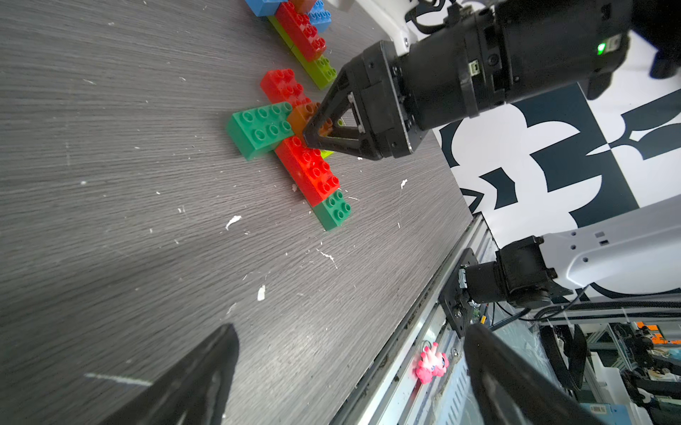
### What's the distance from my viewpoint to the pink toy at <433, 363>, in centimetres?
29.6 centimetres

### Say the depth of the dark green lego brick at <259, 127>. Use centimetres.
21.3 centimetres

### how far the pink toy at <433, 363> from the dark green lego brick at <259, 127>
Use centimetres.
32.3 centimetres

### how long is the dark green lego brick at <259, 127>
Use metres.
0.054 metres

